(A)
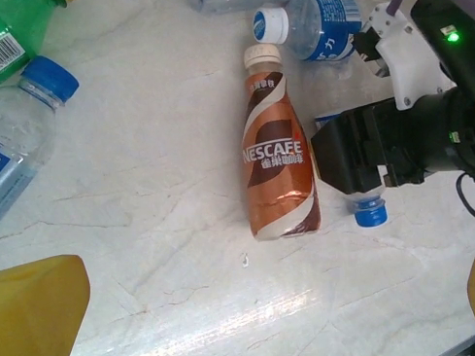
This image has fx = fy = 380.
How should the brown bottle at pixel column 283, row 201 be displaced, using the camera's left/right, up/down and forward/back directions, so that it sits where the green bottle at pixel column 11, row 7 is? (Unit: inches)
left 6.6 inches; up 5.1 inches; back 2.2 inches
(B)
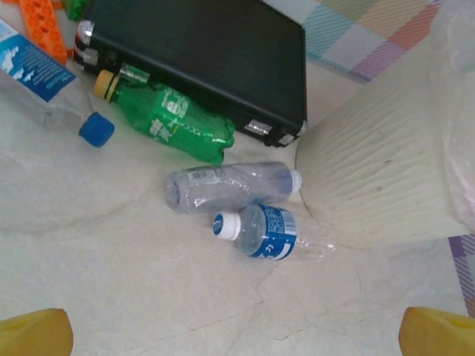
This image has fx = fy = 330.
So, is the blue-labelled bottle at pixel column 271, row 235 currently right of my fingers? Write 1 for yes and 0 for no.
1
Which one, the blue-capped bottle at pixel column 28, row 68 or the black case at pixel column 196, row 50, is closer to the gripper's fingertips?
the blue-capped bottle
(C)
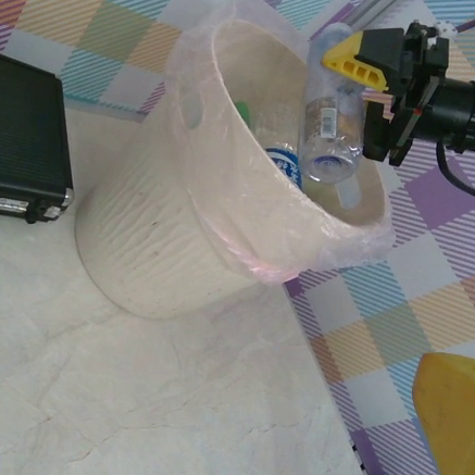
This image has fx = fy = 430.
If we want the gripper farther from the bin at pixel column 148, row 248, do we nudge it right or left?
right
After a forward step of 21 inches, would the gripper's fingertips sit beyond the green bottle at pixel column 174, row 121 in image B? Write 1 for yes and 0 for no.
1
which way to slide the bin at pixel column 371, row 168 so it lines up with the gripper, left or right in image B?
left
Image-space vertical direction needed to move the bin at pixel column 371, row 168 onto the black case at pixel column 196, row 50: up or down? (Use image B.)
up
